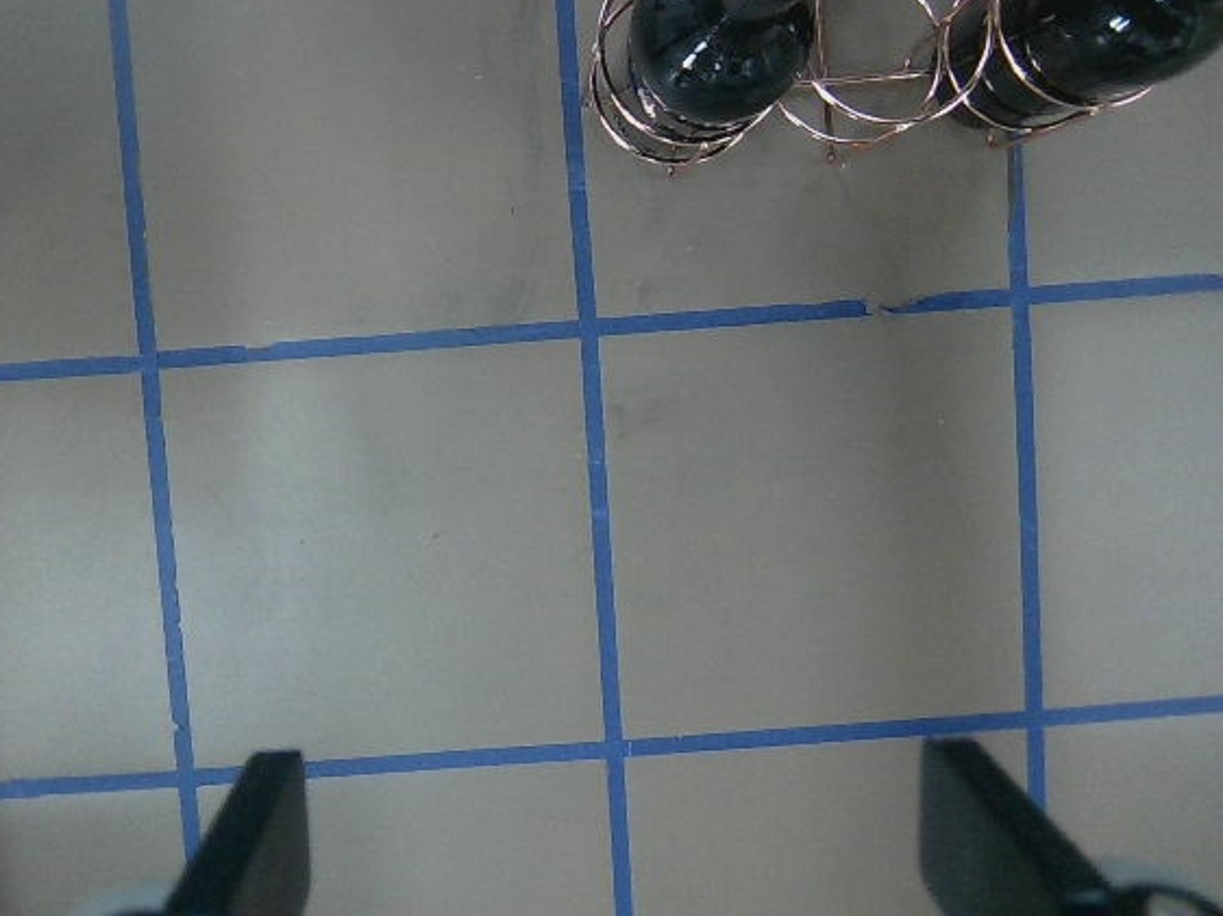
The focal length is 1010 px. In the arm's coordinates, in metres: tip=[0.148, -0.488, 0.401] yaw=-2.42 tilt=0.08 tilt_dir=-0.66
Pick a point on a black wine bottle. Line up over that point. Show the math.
Black wine bottle: at (723, 18)
Where the gripper would land: (567, 489)
Error right in the image ≈ 0.055 m
Error up in the image ≈ 0.188 m
Image right, in the arm's axes = (cos(yaw), sin(yaw)) = (cos(-2.42), sin(-2.42)) = (-0.751, -0.661)
Image up, in the arm's axes = (-sin(yaw), cos(yaw)) = (0.661, -0.751)
Move = error right × image right + error up × image up = 0.055 × (-0.751, -0.661) + 0.188 × (0.661, -0.751) = (0.083, -0.178) m
Target = tip + move = (0.148, -0.488) + (0.083, -0.178) = (0.231, -0.666) m
Length of the move = √(0.083² + (-0.178)²) = 0.196 m
Lined up before moving (within 0.02 m)? 0.196 ≥ 0.02, so no
